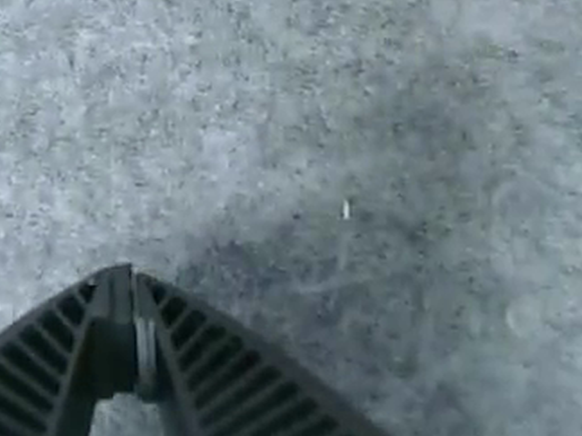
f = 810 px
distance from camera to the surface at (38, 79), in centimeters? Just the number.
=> 18.0
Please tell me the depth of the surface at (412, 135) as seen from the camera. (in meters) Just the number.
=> 0.184
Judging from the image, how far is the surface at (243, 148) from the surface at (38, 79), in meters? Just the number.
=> 0.050
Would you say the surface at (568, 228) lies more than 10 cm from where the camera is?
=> yes
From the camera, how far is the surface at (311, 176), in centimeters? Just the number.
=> 17.9
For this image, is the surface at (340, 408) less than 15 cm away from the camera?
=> yes
